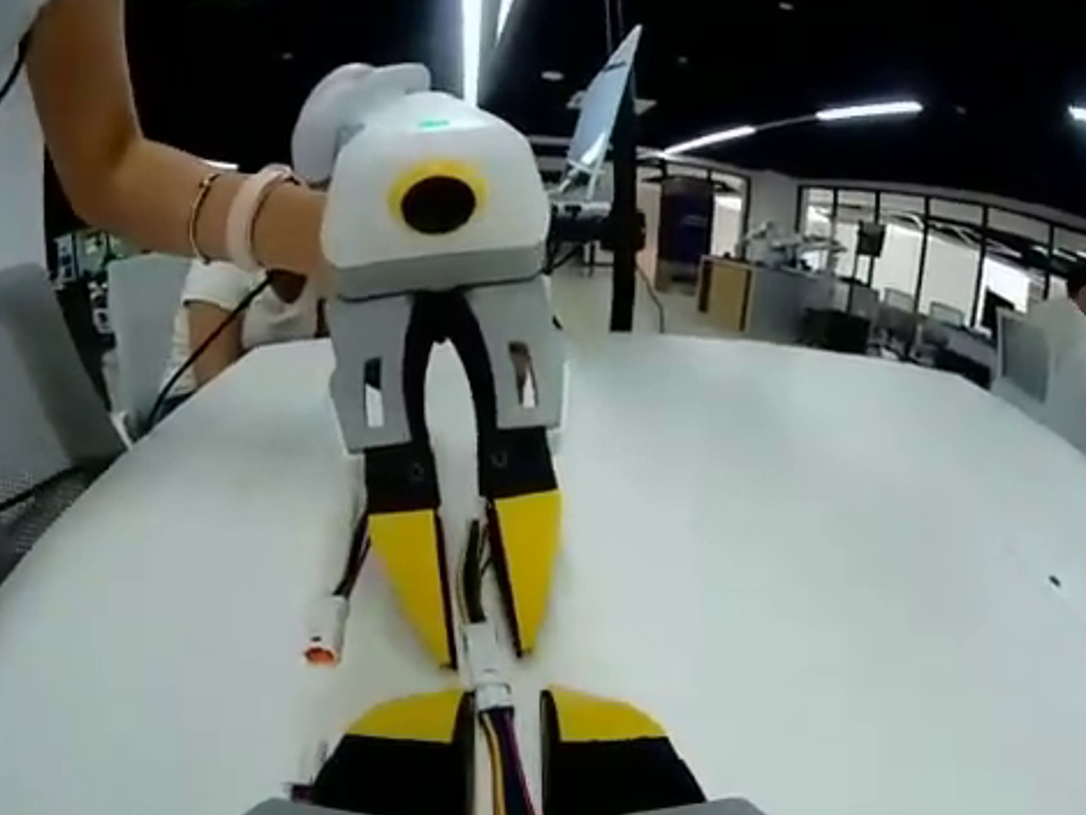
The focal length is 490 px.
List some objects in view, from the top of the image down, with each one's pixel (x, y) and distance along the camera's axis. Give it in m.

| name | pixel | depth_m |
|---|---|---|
| pink wristband | [255, 188] | 0.210 |
| gray mesh chair | [144, 290] | 0.780 |
| gray mesh chair | [862, 302] | 4.068 |
| white cable connector | [323, 647] | 0.146 |
| white cable connector | [489, 688] | 0.129 |
| white cable connector | [313, 755] | 0.114 |

